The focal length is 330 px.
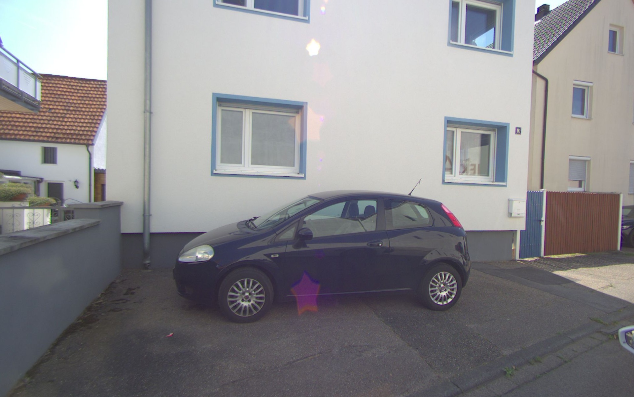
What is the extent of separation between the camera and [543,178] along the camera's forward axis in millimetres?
12915

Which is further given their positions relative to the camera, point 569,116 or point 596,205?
point 569,116

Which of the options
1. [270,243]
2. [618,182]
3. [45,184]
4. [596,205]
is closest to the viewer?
[270,243]

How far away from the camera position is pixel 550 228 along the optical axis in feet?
28.3

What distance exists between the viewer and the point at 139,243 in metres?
5.66

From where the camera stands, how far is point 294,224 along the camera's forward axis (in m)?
3.84

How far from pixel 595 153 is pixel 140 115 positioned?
1664 cm

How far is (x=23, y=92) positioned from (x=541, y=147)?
19220mm

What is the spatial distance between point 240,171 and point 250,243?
2.58 m

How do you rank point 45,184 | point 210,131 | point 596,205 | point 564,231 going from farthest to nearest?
point 45,184
point 596,205
point 564,231
point 210,131

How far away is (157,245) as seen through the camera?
576cm

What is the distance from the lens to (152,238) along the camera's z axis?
5686 millimetres

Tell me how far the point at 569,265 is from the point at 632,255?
11.1 feet

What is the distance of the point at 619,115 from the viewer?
45.4ft

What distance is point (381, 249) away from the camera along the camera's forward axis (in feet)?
13.0

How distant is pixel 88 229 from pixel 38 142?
60.6 feet

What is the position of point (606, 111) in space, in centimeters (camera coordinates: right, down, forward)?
(1202, -360, 1363)

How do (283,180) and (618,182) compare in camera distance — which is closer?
(283,180)

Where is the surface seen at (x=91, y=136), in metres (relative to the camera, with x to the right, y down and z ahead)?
(-12.57, -3.42, 17.94)

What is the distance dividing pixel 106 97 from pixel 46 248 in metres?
3.29

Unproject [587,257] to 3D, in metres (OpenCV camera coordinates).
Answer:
(6.86, 1.38, 8.32)

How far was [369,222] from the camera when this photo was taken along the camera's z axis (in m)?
4.23
